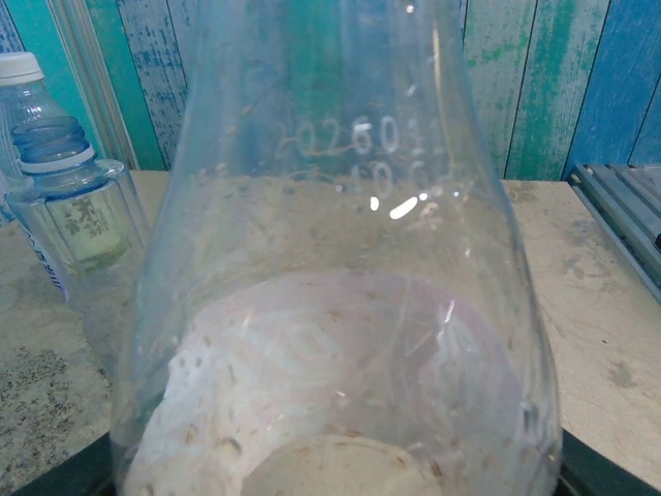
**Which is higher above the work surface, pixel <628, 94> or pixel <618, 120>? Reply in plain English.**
It's pixel <628, 94>.

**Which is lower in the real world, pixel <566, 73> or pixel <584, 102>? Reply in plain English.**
Pixel <584, 102> is lower.

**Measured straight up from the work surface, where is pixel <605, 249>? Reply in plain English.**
Its height is 0.0 inches.

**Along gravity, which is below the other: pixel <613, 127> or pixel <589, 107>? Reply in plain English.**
Pixel <613, 127> is lower.

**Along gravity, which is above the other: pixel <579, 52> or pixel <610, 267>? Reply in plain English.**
Pixel <579, 52> is higher.

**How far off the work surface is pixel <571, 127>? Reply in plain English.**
It's 2.1 inches up.

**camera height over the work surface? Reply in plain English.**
It's 9.0 inches up.

